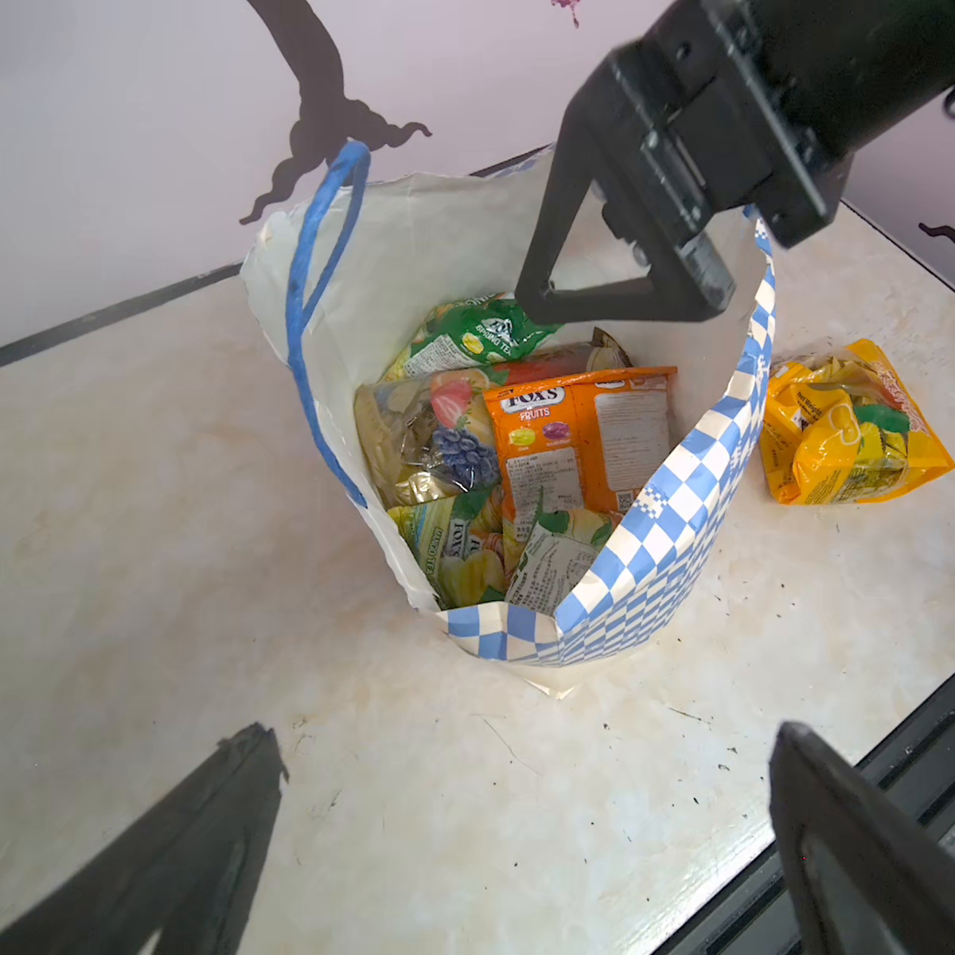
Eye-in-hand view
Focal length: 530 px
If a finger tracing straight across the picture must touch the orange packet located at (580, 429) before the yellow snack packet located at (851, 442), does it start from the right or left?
left

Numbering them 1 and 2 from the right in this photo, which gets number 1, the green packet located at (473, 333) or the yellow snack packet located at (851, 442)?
the yellow snack packet

